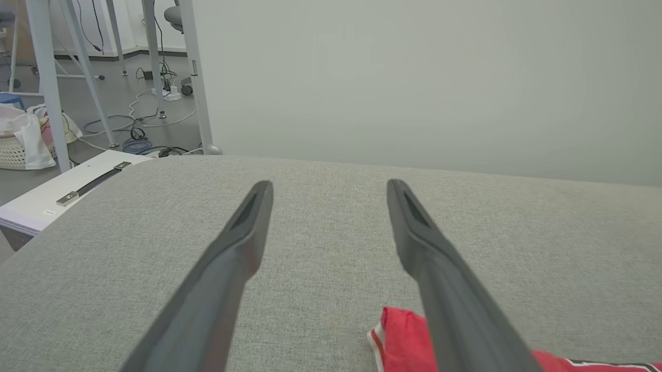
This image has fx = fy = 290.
[INFO] pixel x=22, y=271 depth (from camera): 0.264 m
[INFO] the shirt seen at x=402, y=345 depth: 0.224 m
[INFO] distance from camera to pixel x=144, y=150: 1.203 m
[INFO] the pale basket seen at x=4, y=144 depth value: 0.941 m
[INFO] the shirt seen at x=402, y=345 ↔ the pale basket seen at x=4, y=144 distance: 1.462 m
[INFO] viewer distance to pixel x=25, y=297: 0.238 m
[INFO] est. distance pixel x=442, y=41 to pixel x=517, y=279: 0.465 m
[INFO] pixel x=517, y=279 depth value: 0.286 m
